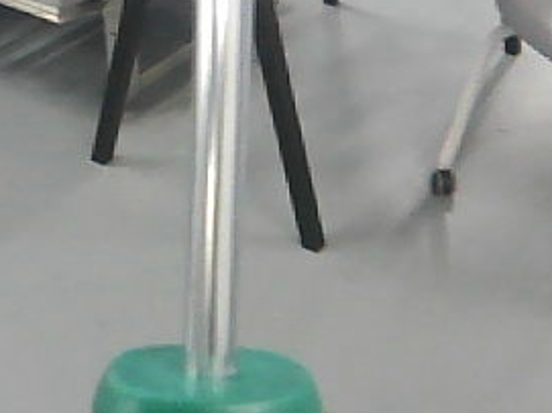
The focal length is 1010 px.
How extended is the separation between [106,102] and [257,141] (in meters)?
0.355

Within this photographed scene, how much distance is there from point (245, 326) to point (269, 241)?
278 mm

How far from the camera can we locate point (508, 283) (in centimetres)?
192.2

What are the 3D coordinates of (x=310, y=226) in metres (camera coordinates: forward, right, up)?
(1.966, 0.067, -0.040)

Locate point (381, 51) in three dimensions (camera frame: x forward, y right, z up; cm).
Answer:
(270.5, 27.5, 40.4)

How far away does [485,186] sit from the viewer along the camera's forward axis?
2191mm

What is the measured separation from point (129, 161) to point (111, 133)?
87 millimetres

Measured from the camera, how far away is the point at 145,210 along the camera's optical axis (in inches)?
81.69

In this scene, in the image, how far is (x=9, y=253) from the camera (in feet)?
6.341

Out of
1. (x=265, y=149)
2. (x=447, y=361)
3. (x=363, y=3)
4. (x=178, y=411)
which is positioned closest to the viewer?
(x=178, y=411)

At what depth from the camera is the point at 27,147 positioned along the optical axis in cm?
225.8

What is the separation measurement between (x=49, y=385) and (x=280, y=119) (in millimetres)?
637

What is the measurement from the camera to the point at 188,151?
2.249 meters

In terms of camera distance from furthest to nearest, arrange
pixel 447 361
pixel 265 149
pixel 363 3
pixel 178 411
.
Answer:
pixel 363 3, pixel 265 149, pixel 447 361, pixel 178 411

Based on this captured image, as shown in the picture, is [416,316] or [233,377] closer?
[233,377]

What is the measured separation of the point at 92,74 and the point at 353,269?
0.985 metres

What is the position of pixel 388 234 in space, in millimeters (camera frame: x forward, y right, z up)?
(2032, 223, -57)

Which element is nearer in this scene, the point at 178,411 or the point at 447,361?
the point at 178,411

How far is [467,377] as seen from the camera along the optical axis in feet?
5.597

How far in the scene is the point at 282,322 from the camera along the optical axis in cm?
179.8

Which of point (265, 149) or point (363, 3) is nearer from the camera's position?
point (265, 149)

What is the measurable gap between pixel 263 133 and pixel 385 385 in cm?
80.1

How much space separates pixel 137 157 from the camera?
224.3 cm
